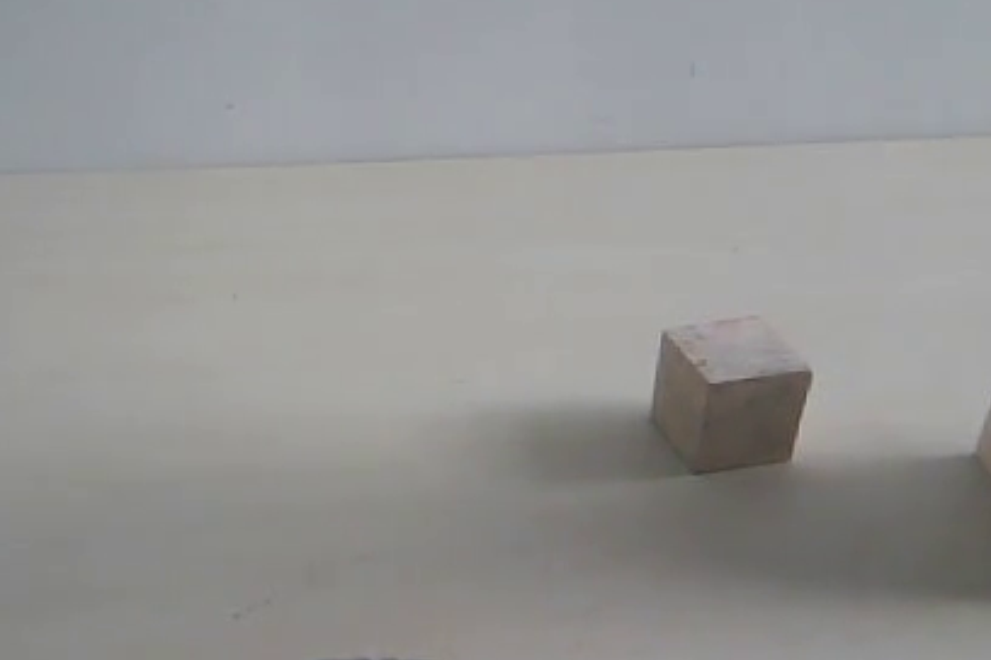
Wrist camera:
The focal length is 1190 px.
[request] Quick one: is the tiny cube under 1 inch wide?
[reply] no
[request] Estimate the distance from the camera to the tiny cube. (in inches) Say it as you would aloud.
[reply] sixteen inches
